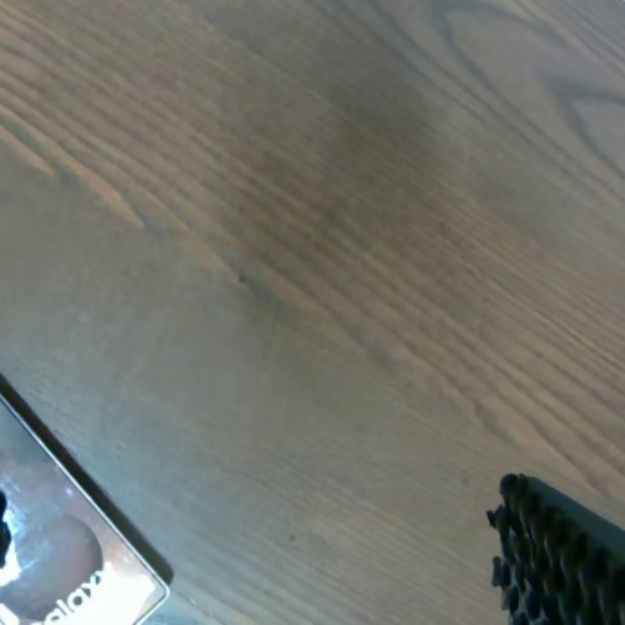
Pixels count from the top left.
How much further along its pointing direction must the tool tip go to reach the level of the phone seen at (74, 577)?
approx. 14.8 centimeters
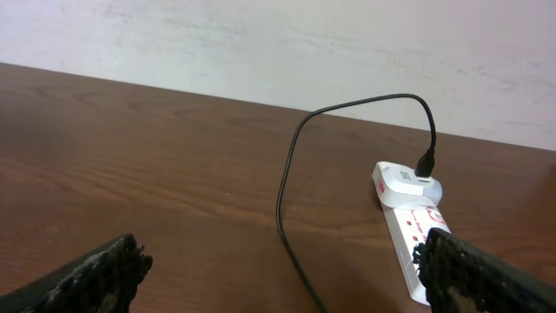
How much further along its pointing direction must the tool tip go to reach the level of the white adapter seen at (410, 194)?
approx. 20.9 centimeters
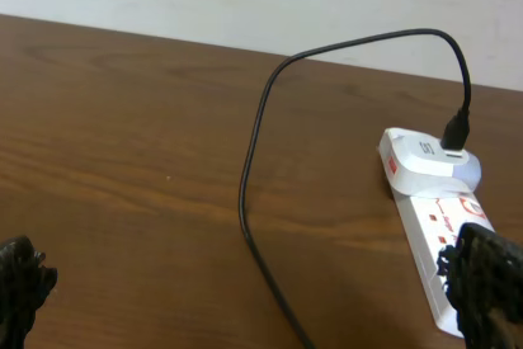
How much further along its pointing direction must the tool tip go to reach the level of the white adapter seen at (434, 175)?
approx. 21.0 centimeters
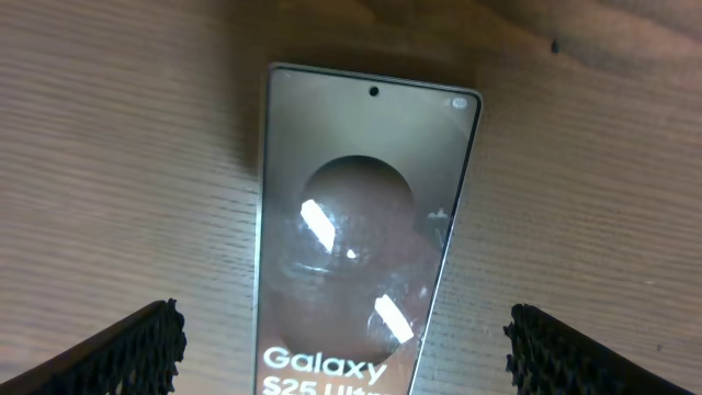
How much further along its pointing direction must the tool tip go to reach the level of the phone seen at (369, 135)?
approx. 5.6 centimeters
